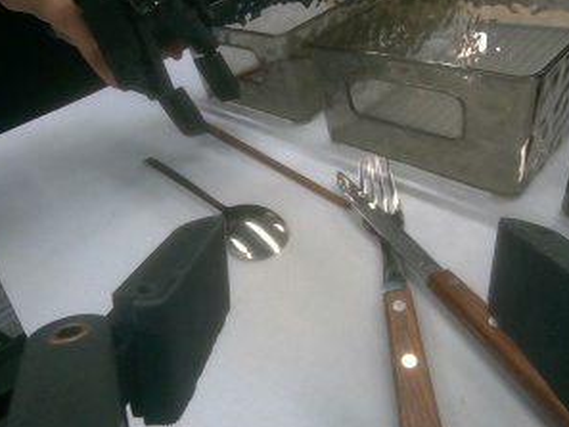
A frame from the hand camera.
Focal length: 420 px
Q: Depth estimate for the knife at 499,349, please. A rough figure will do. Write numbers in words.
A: sixteen centimetres
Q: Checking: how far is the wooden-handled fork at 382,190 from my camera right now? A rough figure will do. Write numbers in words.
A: twenty-seven centimetres
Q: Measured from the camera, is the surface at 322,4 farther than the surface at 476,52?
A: yes
